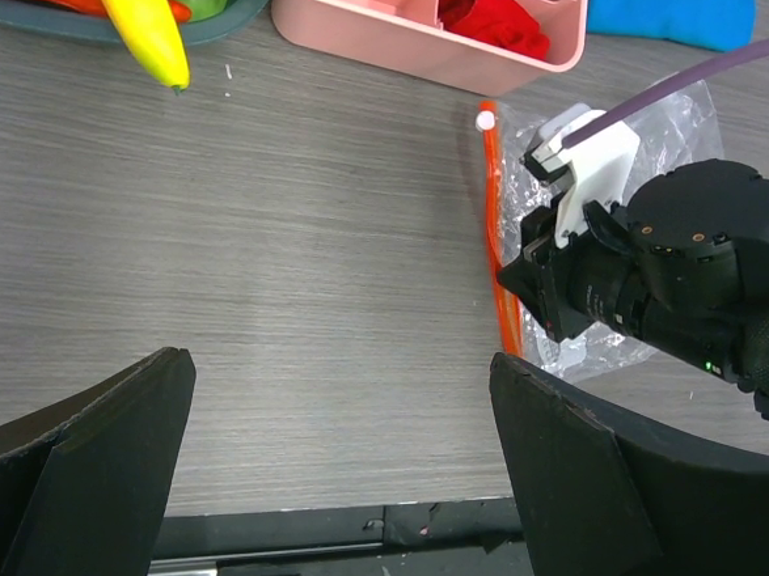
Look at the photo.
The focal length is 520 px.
**Question:** Gripper needs to go left or right to reach the pink tray at (377, 22)?
**Answer:** Measured against the claw, the pink tray at (377, 22) lies right.

**Question:** Gripper needs to go left or right to reach the yellow banana at (138, 9)?
**Answer:** Measured against the claw, the yellow banana at (138, 9) lies left.

**Question:** Depth to the pink tray at (377, 22), please. [centimetres]
**Answer:** The photo places the pink tray at (377, 22) at a depth of 34.2 cm.

**Question:** How far is the yellow banana at (138, 9) beyond where the jaws currently end, along the gripper axis? [centimetres]
**Answer:** To be level with the yellow banana at (138, 9), the gripper must still advance 20.0 cm.

